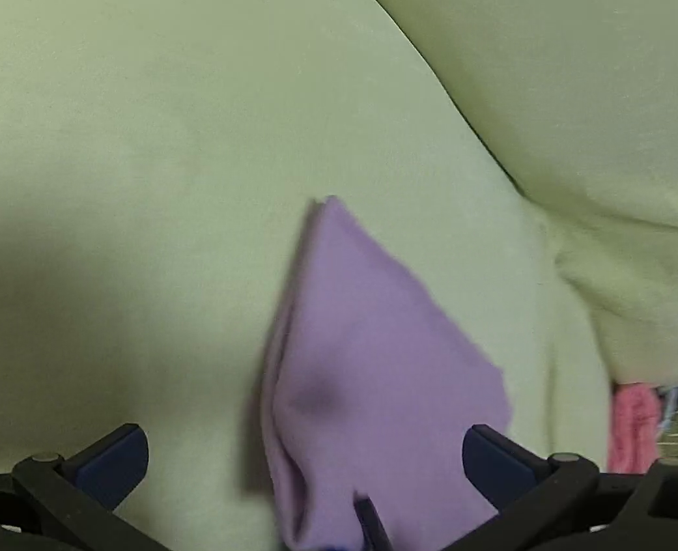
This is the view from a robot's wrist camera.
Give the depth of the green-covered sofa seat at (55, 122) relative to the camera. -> 16.3 centimeters.
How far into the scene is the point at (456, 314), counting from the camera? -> 37.9 centimeters.
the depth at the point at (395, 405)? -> 26.9 centimeters.
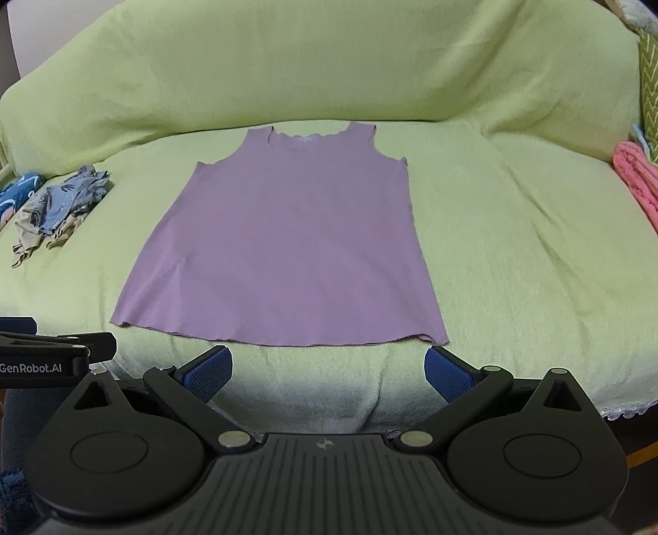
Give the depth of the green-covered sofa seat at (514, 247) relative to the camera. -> 34.3 centimeters.
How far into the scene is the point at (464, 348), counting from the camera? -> 26.6 centimeters.
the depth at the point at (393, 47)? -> 48.3 centimeters.
